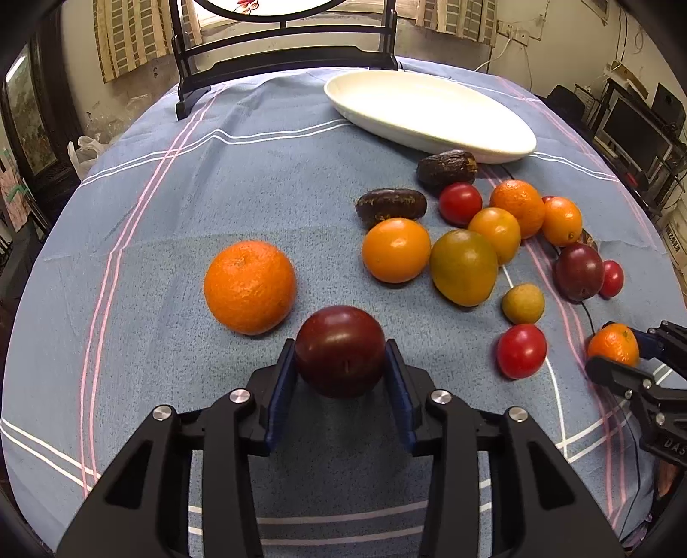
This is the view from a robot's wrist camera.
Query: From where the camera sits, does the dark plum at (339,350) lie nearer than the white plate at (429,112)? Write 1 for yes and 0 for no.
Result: 1
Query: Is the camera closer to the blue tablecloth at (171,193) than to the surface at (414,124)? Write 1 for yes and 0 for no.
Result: 1
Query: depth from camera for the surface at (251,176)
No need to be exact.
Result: 8 inches.
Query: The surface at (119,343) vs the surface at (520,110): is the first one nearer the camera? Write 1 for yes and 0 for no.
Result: 1
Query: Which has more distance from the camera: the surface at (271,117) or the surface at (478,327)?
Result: The surface at (271,117).
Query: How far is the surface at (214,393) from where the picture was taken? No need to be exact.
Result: 4 inches.
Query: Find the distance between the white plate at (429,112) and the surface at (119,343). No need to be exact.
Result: 15 inches.
